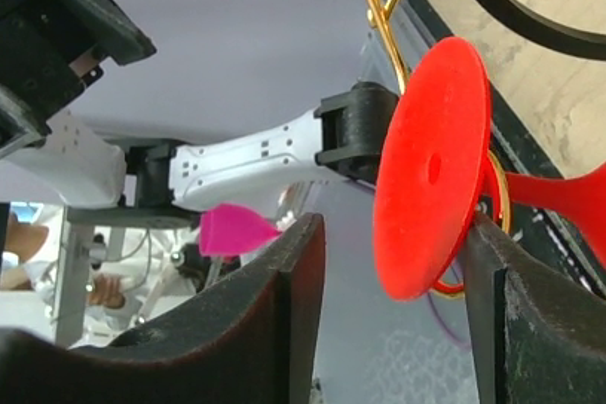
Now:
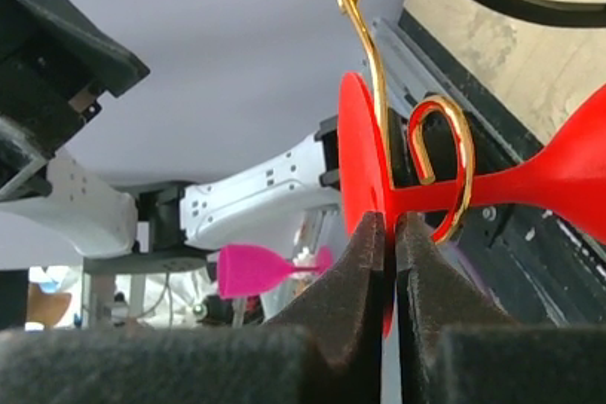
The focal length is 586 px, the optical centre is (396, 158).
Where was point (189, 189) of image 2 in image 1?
[180, 149]
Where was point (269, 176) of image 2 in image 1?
[264, 146]
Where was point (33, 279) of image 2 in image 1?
[12, 211]
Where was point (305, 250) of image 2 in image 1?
[289, 214]
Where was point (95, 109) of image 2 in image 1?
[97, 73]
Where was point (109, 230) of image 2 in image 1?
[96, 183]
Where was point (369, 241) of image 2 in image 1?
on the gripper
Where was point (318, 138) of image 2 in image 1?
[318, 115]
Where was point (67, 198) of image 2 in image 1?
[59, 150]
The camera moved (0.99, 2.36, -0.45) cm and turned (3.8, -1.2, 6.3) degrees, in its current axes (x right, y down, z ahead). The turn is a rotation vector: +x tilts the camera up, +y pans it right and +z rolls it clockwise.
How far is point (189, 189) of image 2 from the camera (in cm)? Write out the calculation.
Match in image 1: (180, 149)
Lens distortion: small
Without the rotation = (180, 149) rotated by (-3.8, 1.2, -6.3) degrees = (196, 211)
Shift in y = 211 - 189 = 22 px
Pixels from centre = 211 - 158 = 53 px
Depth = (focal length * move down - pixels from centre * move ahead) / shift = (586 * 2.36 - 53 * (-0.45)) / 22 = (1382.96 - (-23.85)) / 22 = 1406.81 / 22 = 63.9 cm
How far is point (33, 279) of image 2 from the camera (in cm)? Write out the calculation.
Match in image 1: (12, 211)
Lens distortion: small
Without the rotation = (12, 211) rotated by (-3.8, 1.2, -6.3) degrees = (36, 291)
Shift in y = 291 - 279 = 12 px
Pixels from centre = 291 - 158 = 133 px
Depth = (focal length * move down - pixels from centre * move ahead) / shift = (586 * 2.36 - 133 * (-0.45)) / 12 = (1382.96 - (-59.85)) / 12 = 1442.81 / 12 = 120.2 cm
